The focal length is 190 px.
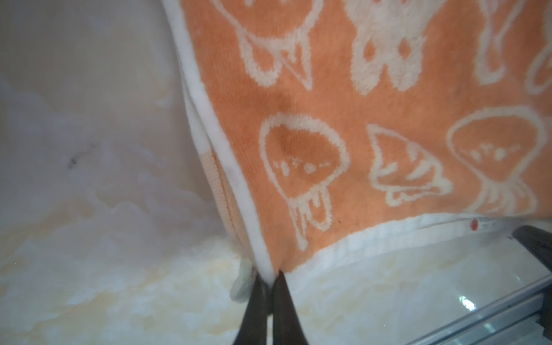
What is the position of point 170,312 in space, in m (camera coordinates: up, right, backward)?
(-0.086, -0.064, -0.125)

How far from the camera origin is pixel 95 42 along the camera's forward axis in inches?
3.21

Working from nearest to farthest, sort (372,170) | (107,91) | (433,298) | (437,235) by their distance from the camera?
1. (107,91)
2. (372,170)
3. (437,235)
4. (433,298)

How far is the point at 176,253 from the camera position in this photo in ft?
0.376

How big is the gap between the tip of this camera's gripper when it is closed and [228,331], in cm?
7.7

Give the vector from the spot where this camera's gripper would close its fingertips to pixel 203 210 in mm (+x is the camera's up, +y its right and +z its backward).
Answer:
(30, -37, -16)

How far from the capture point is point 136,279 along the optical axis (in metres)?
0.115

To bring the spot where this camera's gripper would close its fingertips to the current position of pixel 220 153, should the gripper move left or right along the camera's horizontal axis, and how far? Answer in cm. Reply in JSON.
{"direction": "left", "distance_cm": 2.1}

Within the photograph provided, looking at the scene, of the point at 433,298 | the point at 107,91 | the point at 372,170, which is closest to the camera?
the point at 107,91

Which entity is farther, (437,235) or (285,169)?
(437,235)

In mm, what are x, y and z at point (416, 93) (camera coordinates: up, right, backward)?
(40, 81, -106)

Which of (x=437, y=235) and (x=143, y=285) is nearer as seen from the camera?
(x=143, y=285)

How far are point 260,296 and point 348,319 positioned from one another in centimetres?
12.5

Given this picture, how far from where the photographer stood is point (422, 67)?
104 millimetres

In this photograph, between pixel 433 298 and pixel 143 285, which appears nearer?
pixel 143 285

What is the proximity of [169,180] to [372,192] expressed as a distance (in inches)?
4.63

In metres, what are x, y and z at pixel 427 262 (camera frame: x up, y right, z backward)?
(-0.068, 0.126, -0.154)

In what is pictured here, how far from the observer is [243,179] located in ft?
0.289

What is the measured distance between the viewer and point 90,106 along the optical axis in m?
0.087

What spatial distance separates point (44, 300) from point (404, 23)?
0.238m

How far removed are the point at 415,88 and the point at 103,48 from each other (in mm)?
153

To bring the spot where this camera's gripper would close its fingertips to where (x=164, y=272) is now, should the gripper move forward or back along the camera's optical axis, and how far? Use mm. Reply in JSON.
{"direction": "forward", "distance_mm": 23}

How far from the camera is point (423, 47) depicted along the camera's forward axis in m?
0.101

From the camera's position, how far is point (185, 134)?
0.097 metres

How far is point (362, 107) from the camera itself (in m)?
0.105

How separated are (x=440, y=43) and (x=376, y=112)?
0.149 feet

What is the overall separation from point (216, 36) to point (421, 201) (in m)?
0.148
